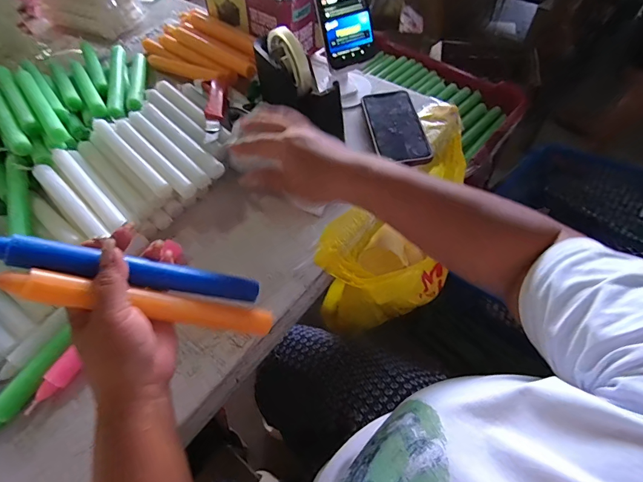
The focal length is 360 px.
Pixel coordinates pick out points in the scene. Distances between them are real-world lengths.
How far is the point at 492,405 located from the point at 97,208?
471 millimetres

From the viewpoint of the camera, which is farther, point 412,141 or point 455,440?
point 412,141

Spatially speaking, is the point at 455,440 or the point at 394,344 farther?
the point at 394,344

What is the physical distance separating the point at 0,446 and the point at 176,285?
0.857 ft

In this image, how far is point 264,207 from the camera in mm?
499

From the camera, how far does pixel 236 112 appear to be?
577 mm

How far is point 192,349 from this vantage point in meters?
0.40

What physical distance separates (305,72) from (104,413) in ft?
1.47

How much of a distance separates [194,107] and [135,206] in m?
0.18

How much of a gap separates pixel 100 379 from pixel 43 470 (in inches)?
7.60

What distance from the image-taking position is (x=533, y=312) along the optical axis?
0.987 feet

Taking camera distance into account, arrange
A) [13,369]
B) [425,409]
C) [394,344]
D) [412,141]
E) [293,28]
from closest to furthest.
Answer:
[425,409]
[13,369]
[412,141]
[293,28]
[394,344]

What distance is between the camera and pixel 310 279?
44.1 centimetres

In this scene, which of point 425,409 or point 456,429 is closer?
point 456,429

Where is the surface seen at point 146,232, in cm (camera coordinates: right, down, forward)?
(-22.9, -1.0, 47.8)

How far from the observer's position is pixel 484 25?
236.1 centimetres

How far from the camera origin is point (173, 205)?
0.50m

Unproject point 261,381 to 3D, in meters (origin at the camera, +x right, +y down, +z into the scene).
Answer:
(-0.103, 0.244, 0.617)

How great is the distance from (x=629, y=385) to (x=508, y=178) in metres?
1.16

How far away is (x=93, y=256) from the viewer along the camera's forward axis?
10.75 inches

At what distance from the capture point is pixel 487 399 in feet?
0.79

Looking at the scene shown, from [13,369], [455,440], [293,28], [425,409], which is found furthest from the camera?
[293,28]

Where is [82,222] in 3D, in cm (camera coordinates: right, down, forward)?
(-28.7, -2.2, 44.0)
